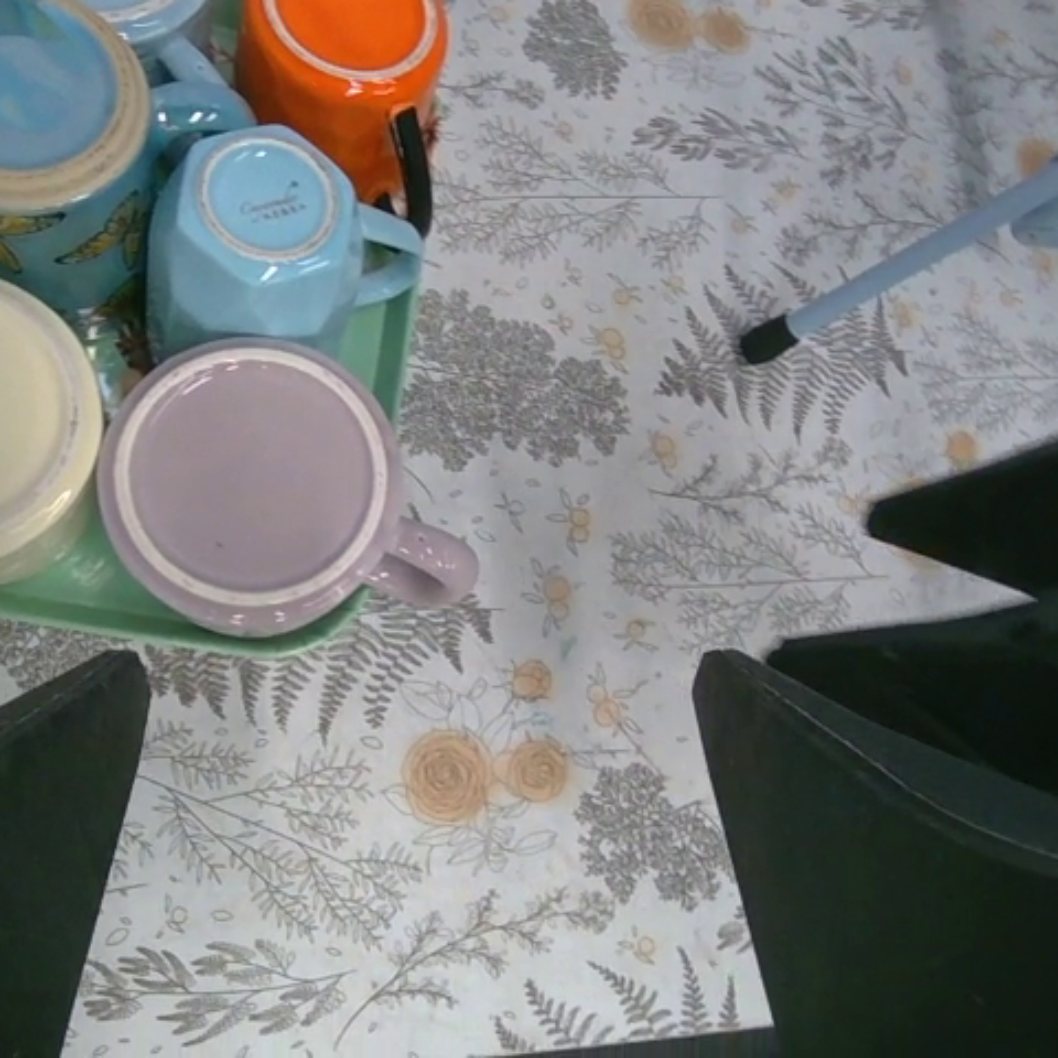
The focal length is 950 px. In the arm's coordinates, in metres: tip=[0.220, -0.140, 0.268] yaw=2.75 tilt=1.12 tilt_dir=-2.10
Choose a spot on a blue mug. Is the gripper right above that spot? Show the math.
Blue mug: at (29, 131)
Going straight down, the gripper lands at: (263, 720)
Offset right in the picture ≈ -0.094 m
Offset up in the picture ≈ 0.175 m
Picture right, in the arm's axes = (cos(yaw), sin(yaw)) = (cos(2.75), sin(2.75)) = (-0.924, 0.382)
Picture up, in the arm's axes = (-sin(yaw), cos(yaw)) = (-0.382, -0.924)
Move = offset right × picture right + offset up × picture up = -0.094 × (-0.924, 0.382) + 0.175 × (-0.382, -0.924) = (0.020, -0.198) m
New position = tip + move = (0.220, -0.140) + (0.020, -0.198) = (0.240, -0.338) m
Length of the move = √(0.020² + (-0.198)²) = 0.199 m
Lined up (within 0.02 m)? 0.199 ≥ 0.02, so no
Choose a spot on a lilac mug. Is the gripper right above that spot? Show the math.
Lilac mug: at (252, 463)
Going straight down, the gripper lands at: (263, 720)
Offset right in the picture ≈ -0.017 m
Offset up in the picture ≈ 0.082 m
Picture right, in the arm's axes = (cos(yaw), sin(yaw)) = (cos(2.75), sin(2.75)) = (-0.924, 0.382)
Picture up, in the arm's axes = (-sin(yaw), cos(yaw)) = (-0.382, -0.924)
Move = offset right × picture right + offset up × picture up = -0.017 × (-0.924, 0.382) + 0.082 × (-0.382, -0.924) = (-0.016, -0.082) m
New position = tip + move = (0.220, -0.140) + (-0.016, -0.082) = (0.204, -0.222) m
Length of the move = √((-0.016)² + (-0.082)²) = 0.084 m
Lined up (within 0.02 m)? 0.084 ≥ 0.02, so no
